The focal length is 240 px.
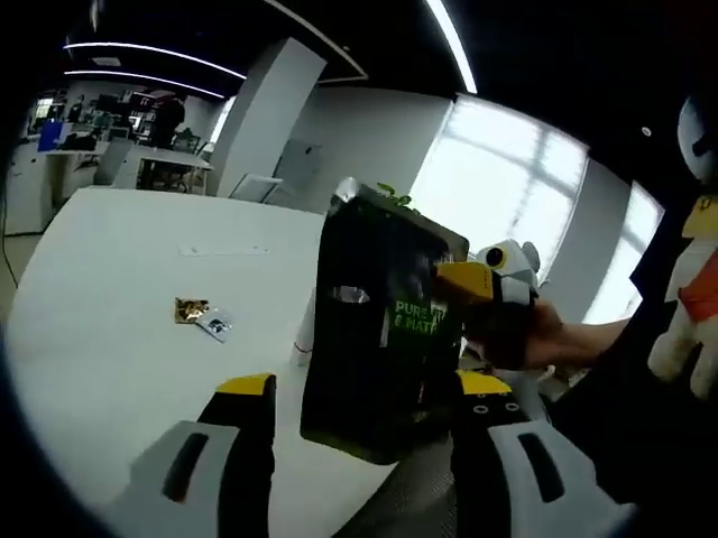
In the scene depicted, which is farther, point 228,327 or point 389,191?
point 389,191

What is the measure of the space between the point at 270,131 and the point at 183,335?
300.6cm

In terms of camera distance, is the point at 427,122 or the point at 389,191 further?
the point at 427,122

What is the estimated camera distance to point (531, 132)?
1841 millimetres

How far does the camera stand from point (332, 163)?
3.08 meters

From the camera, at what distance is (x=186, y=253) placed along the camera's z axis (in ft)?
1.47

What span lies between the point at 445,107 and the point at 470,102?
0.33 meters

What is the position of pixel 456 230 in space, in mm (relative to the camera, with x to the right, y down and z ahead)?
(993, -413, 2426)

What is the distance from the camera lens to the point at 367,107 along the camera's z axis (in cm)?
279.8

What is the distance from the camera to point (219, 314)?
345 millimetres

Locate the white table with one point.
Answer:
(125,371)

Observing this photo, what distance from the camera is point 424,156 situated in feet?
8.21

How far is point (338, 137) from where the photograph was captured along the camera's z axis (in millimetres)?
3027

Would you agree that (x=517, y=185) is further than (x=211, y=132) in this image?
No

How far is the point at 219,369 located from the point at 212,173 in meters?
3.06

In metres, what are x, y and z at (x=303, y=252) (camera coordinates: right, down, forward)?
(-0.206, -0.053, 0.781)

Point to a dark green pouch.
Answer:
[377,326]

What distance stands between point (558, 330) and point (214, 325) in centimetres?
46.9

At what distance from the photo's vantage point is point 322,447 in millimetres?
220
